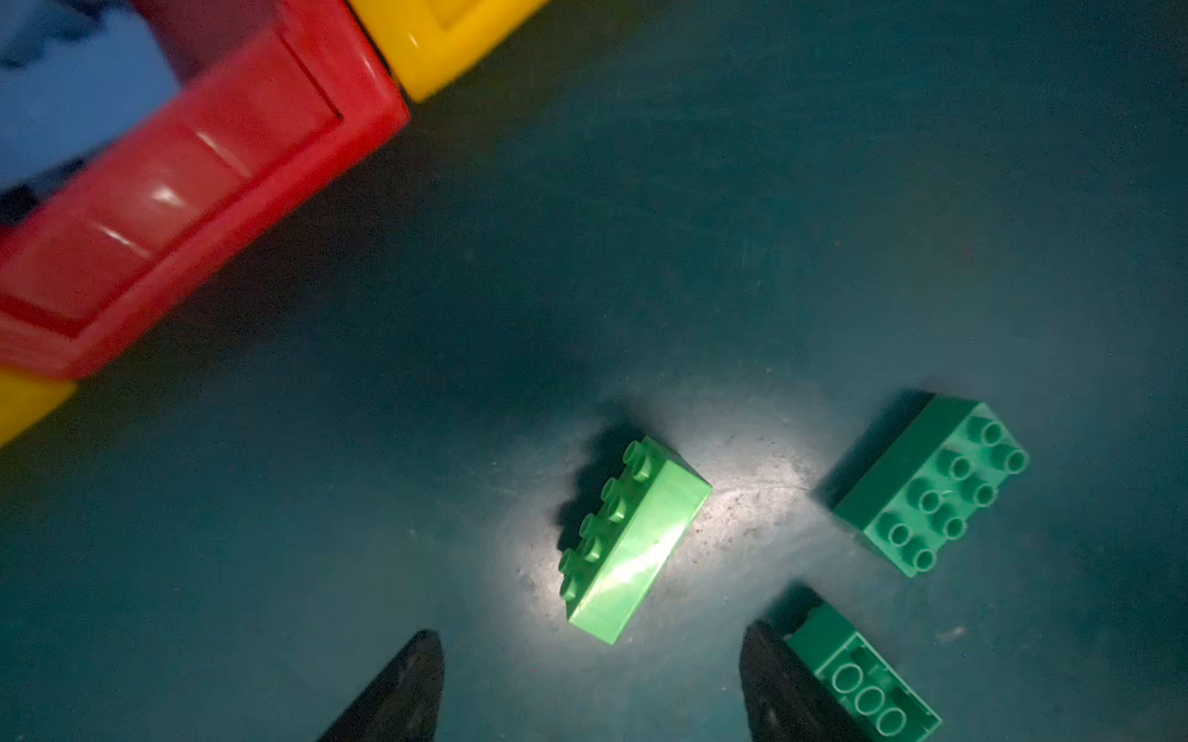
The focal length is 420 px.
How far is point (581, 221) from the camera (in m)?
0.15
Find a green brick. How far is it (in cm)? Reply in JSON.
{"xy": [893, 715], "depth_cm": 18.1}
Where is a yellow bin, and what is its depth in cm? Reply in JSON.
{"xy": [430, 37], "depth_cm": 9.6}
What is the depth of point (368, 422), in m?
0.15
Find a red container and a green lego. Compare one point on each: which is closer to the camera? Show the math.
Red container: pixel (291, 101), depth ≈ 9.6 cm
Green lego: pixel (653, 498), depth ≈ 13.9 cm
Depths: 9.6 < 13.9
Closer: red container
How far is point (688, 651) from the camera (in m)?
0.18
